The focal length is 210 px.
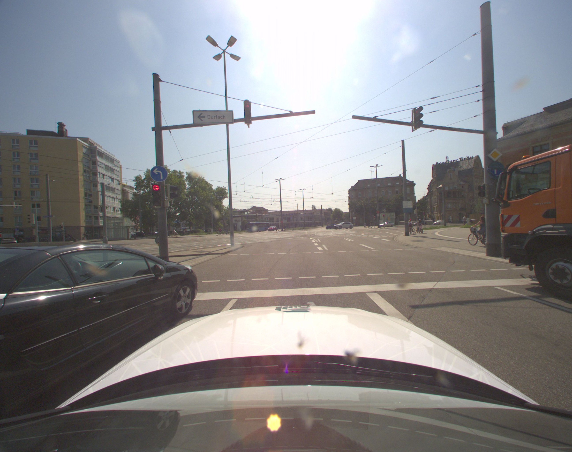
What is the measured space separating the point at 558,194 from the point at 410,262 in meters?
4.67

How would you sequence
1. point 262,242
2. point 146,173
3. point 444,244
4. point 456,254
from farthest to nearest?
point 262,242 > point 444,244 > point 456,254 > point 146,173

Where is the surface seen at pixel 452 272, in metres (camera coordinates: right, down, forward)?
(5.06, 1.45, 6.66)

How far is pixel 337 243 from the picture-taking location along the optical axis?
17.3 meters

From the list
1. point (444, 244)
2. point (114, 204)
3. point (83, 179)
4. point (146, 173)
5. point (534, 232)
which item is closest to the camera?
point (534, 232)

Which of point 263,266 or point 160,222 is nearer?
point 263,266

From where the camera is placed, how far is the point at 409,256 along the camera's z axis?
10.1 m

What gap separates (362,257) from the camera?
10096mm

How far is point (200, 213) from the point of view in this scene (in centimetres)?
6889

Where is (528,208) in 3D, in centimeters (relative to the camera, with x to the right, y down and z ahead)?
(536, -37, 480)

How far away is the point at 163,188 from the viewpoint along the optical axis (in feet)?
187

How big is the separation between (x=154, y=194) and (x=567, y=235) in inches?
2718

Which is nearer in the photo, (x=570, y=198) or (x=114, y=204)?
(x=570, y=198)

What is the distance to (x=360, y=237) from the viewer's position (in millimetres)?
22691

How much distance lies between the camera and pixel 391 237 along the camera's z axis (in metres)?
22.6

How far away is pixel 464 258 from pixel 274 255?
857 cm

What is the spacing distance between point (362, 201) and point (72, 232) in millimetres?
82205

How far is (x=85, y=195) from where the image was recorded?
5106 centimetres

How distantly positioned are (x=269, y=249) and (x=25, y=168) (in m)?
64.9

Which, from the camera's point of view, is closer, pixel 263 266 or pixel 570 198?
pixel 570 198

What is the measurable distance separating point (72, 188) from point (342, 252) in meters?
63.5

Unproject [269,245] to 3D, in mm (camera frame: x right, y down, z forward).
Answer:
(-1627, 1624, 17290)

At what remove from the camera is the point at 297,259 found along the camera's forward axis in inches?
385
